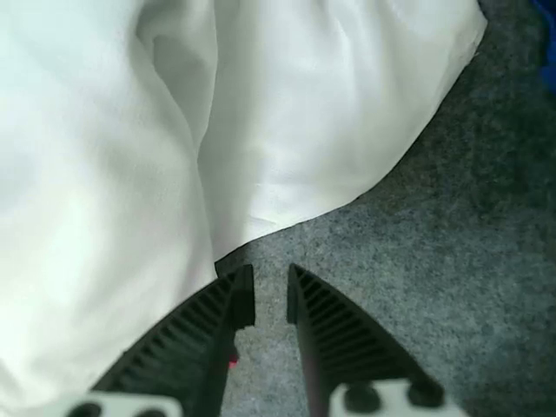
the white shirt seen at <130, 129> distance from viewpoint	109 millimetres
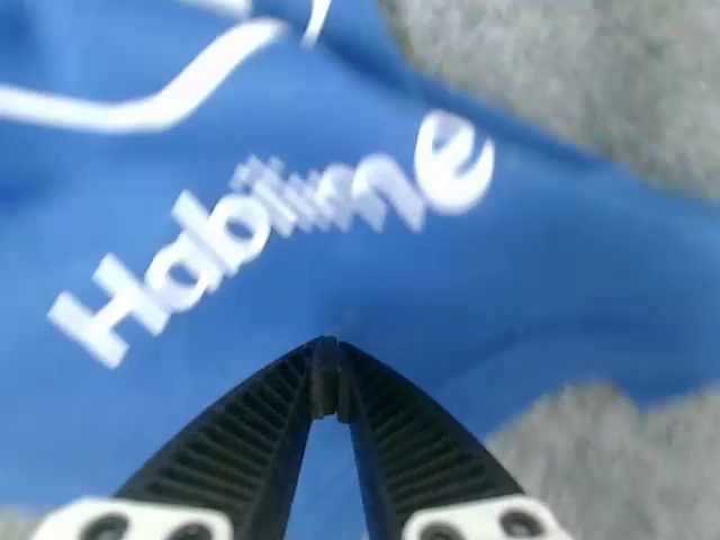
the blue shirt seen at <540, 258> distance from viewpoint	138 millimetres
